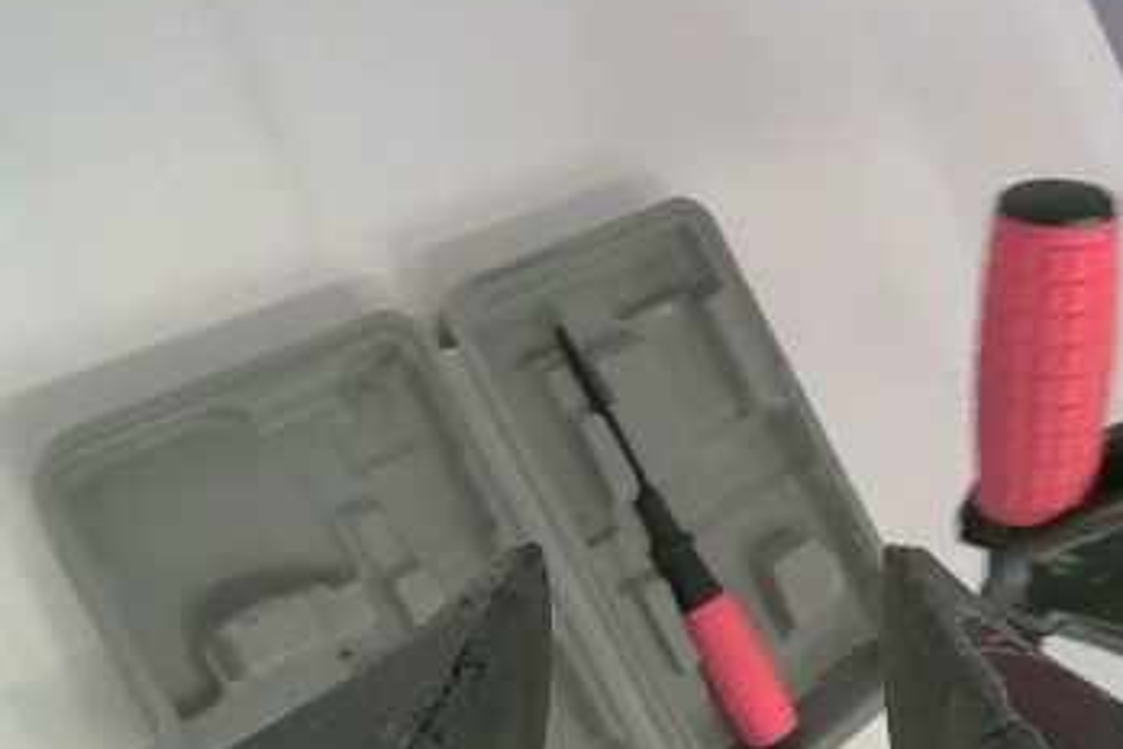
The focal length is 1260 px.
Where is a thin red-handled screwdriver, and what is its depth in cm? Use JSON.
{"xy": [747, 689], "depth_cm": 42.6}
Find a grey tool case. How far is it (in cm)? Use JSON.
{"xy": [266, 521], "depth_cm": 36.7}
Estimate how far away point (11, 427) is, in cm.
33.9
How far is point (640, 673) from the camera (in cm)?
40.5
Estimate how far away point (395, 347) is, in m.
0.392
